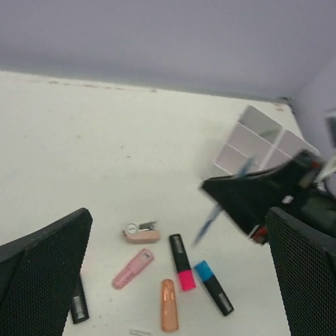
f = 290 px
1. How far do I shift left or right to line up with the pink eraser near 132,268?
left by 93 millimetres
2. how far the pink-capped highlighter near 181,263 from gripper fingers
410 millimetres
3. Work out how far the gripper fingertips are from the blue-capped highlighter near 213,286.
427 millimetres
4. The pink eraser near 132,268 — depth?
503 millimetres
